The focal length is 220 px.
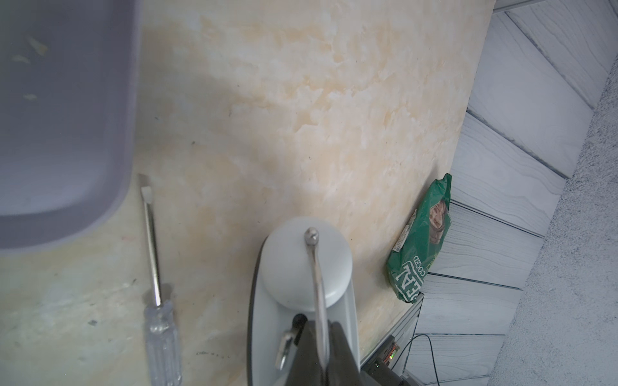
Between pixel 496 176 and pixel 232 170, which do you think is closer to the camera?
pixel 232 170

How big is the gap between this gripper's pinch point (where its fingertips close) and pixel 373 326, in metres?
0.41

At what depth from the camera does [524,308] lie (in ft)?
2.01

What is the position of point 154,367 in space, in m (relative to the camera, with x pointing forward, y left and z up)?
(0.147, 0.110, -0.105)

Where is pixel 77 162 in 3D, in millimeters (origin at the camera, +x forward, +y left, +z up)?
(96, 106, 17)

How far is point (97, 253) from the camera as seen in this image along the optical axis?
111 mm

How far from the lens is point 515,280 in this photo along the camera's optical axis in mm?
581

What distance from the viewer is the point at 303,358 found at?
71mm

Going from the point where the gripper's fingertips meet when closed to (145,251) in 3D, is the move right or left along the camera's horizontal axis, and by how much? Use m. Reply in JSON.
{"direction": "left", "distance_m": 0.099}

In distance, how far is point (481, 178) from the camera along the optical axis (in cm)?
54.9

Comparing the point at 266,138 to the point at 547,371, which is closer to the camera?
the point at 266,138

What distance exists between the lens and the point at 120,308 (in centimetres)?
12.5

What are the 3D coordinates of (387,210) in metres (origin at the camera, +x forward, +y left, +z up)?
(0.347, -0.115, -0.011)

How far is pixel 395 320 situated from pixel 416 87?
509mm

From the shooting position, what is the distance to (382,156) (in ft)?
0.97

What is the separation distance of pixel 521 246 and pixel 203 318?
0.73m

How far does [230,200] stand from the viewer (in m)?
0.16

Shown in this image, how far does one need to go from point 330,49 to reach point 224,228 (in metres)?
0.16

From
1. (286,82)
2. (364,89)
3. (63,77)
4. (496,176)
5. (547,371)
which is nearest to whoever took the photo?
(63,77)

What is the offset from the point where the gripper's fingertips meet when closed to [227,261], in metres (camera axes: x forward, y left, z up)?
(0.071, 0.068, 0.008)

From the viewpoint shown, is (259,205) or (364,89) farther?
(364,89)

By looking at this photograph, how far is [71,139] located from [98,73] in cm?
2.9

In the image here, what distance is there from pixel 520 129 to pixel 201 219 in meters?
0.68

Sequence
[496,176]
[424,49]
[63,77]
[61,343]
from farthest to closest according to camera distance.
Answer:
[496,176] > [424,49] > [61,343] > [63,77]

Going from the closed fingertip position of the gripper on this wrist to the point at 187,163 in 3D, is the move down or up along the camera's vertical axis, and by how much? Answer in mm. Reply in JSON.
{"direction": "up", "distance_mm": 72}

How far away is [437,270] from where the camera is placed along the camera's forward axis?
24.66 inches

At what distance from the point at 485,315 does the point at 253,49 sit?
2.654 ft
